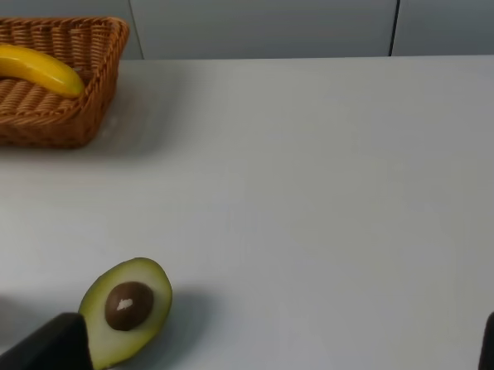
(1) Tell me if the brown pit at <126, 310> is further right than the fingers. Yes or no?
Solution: No
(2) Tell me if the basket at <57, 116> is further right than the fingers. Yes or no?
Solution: No
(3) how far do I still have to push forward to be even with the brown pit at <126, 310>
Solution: 8.6 inches
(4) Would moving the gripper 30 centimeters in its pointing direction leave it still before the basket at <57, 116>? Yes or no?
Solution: Yes
